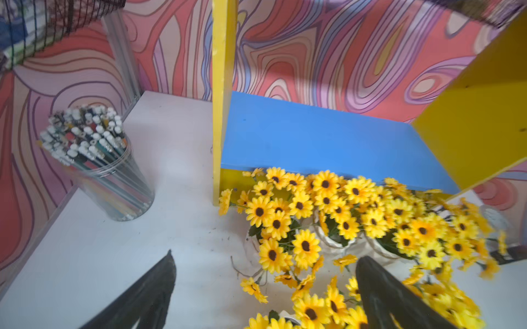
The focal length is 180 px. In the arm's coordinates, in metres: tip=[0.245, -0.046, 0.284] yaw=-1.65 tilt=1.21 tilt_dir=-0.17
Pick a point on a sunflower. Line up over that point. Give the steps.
Sunflower: at (258, 210)
Spot straight below the gripper: (224, 314)
Offset right in the image ≈ 0.020 m
Offset up in the image ≈ 0.091 m
Image right, in the arm's axes = (cos(yaw), sin(yaw)) = (cos(-1.65), sin(-1.65)) = (-0.079, -0.997)
Image up, in the arm's axes = (-sin(yaw), cos(yaw)) = (0.997, -0.079)
Move = offset right × image right + offset up × image up = 0.020 × (-0.079, -0.997) + 0.091 × (0.997, -0.079) = (0.089, -0.027) m
New position = tip + move = (0.245, -0.046) + (0.089, -0.027) = (0.334, -0.073) m
Distance to move = √(0.089² + (-0.027)²) = 0.093 m
Lined up to begin with (within 0.02 m)? 0.093 ≥ 0.02, so no
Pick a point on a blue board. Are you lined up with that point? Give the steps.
Blue board: at (302, 138)
Spot straight below the gripper: (224, 314)
Offset right in the image ≈ 0.107 m
Offset up in the image ≈ 0.252 m
Image right, in the arm's axes = (cos(yaw), sin(yaw)) = (cos(-1.65), sin(-1.65)) = (-0.079, -0.997)
Image up, in the arm's axes = (-sin(yaw), cos(yaw)) = (0.997, -0.079)
Move = offset right × image right + offset up × image up = 0.107 × (-0.079, -0.997) + 0.252 × (0.997, -0.079) = (0.243, -0.127) m
New position = tip + move = (0.245, -0.046) + (0.243, -0.127) = (0.488, -0.173) m
Distance to move = √(0.243² + (-0.127)²) = 0.274 m
Lined up (within 0.02 m)? 0.274 ≥ 0.02, so no
